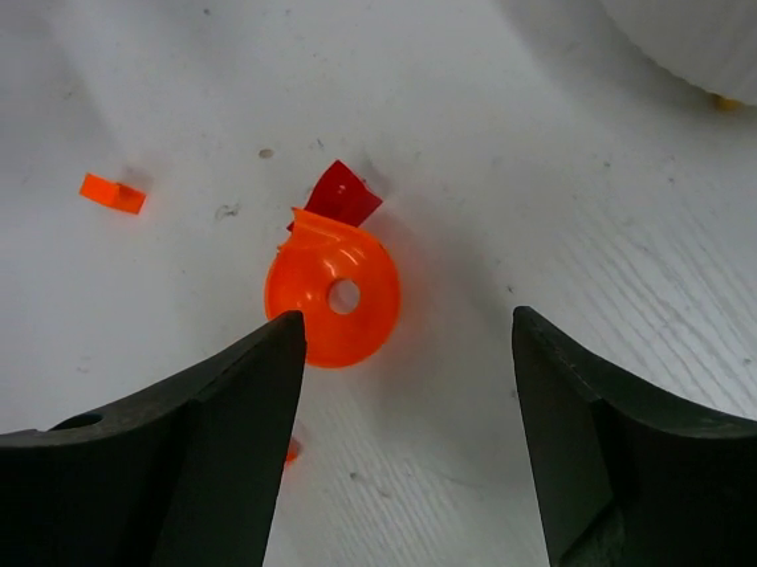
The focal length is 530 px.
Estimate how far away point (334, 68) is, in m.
0.203
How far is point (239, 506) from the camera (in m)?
0.097
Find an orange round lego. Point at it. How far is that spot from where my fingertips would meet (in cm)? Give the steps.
Where the fingertips would meet: pixel (408, 320), depth ≈ 14.9 cm
Orange round lego: pixel (325, 252), depth ≈ 17.3 cm
Ahead = object depth − fingertip depth = 17.3 − 14.9 = 2.4 cm
Right of the fingertips ≈ -2.8 cm
Down from the fingertips ≈ -1.9 cm
Total distance = √(ahead² + right² + down²) = √(2.4² + (-2.8)² + (-1.9)²) = 4.1 cm
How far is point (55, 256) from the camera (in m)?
0.220
